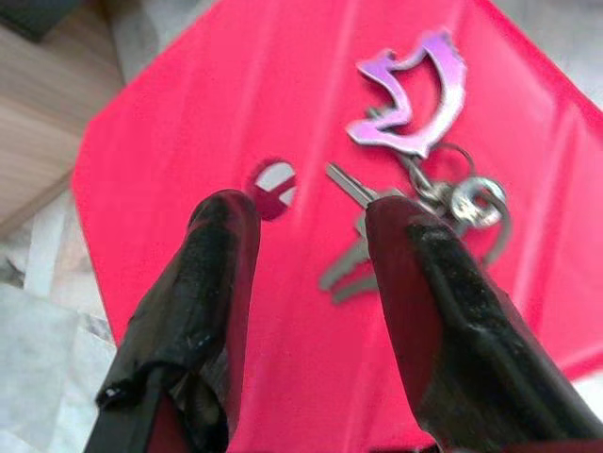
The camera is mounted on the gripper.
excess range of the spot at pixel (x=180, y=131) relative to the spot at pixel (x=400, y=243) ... 14.1 cm
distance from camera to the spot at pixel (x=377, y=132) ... 15.1 cm
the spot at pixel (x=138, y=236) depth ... 21.7 cm
